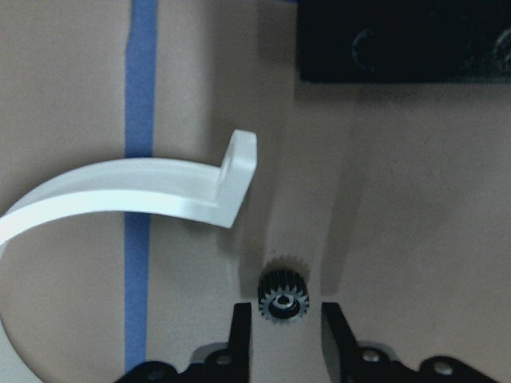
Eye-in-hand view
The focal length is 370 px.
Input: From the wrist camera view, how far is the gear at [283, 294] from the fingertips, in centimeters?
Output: 1.6cm
